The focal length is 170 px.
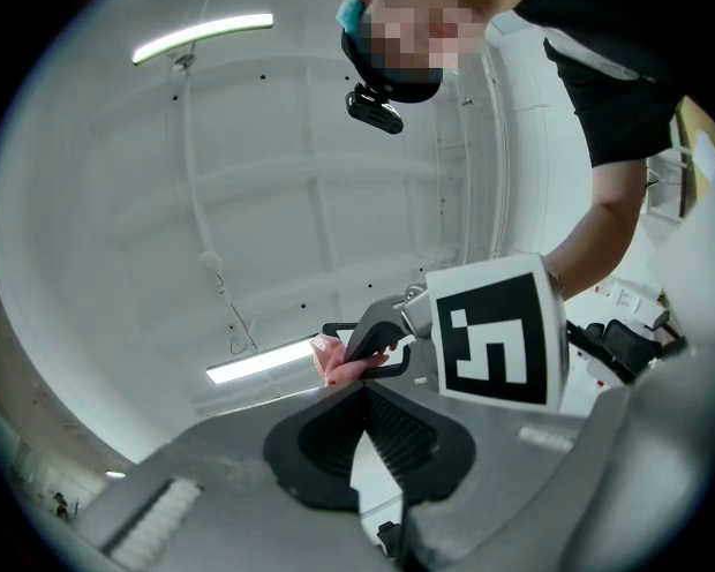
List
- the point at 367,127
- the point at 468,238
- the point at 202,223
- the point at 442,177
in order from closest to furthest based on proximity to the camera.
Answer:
the point at 202,223 → the point at 367,127 → the point at 468,238 → the point at 442,177

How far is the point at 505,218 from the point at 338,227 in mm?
2746

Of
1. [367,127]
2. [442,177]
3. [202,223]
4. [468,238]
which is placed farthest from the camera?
[442,177]

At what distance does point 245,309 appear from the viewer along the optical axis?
2.10m

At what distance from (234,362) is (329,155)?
8.566ft

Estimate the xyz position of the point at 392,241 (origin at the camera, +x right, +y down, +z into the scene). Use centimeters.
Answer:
(57.5, -73.0, 278.1)

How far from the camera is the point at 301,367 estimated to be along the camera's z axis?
8.678 feet

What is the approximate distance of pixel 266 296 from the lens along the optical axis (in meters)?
2.19

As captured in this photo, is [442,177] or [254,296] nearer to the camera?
[254,296]

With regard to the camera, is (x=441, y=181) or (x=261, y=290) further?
(x=441, y=181)

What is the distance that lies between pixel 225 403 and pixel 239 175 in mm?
3323

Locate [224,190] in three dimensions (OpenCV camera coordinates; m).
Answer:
(-1.535, -1.109, 1.592)

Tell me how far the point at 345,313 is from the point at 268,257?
56.31 inches

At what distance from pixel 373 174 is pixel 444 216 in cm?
170.3

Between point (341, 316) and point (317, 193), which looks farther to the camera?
point (341, 316)

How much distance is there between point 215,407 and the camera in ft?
6.73

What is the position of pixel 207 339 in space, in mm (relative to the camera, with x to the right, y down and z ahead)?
(-2147, 754, 1976)

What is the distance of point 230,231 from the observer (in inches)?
70.02

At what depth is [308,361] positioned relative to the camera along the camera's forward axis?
8.753ft

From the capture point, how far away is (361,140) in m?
2.02

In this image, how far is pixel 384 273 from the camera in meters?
2.80

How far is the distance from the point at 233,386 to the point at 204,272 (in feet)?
6.18

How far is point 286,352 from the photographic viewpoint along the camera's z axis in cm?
158.0
